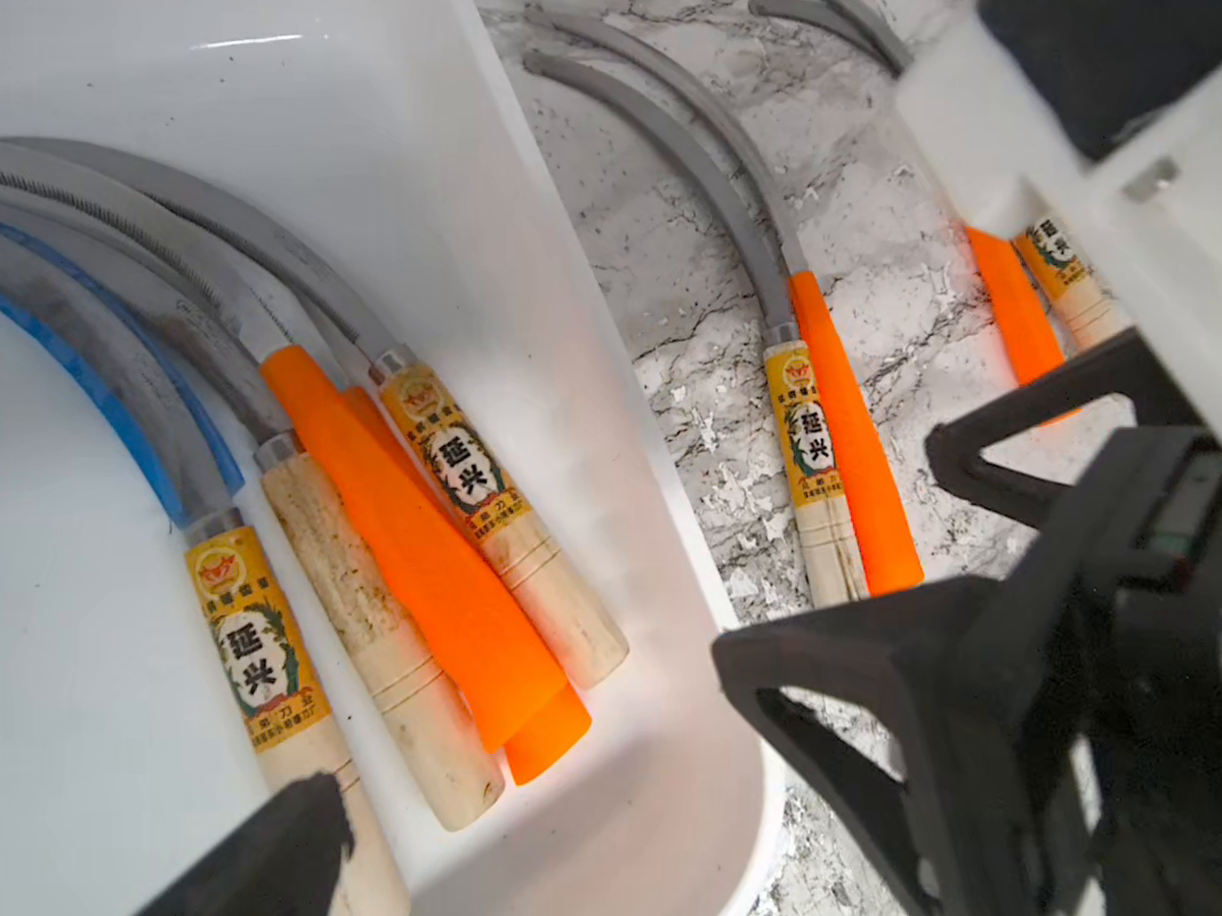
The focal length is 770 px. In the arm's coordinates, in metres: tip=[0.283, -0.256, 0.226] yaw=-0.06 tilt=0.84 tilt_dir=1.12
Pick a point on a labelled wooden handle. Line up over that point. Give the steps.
Labelled wooden handle: at (411, 689)
Where the gripper would land: (494, 695)
Gap right in the picture ≈ -0.025 m
Gap up in the picture ≈ 0.001 m
Picture right, in the arm's axes = (cos(yaw), sin(yaw)) = (cos(-0.06), sin(-0.06)) = (0.998, -0.060)
Picture up, in the arm's axes = (-sin(yaw), cos(yaw)) = (0.060, 0.998)
Move = gap right × picture right + gap up × picture up = -0.025 × (0.998, -0.060) + 0.001 × (0.060, 0.998) = (-0.025, 0.002) m
New position = tip + move = (0.283, -0.256) + (-0.025, 0.002) = (0.258, -0.254) m
Distance to move = √((-0.025)² + 0.002²) = 0.025 m
Lined up before the move (within 0.02 m)? 0.025 ≥ 0.02, so no
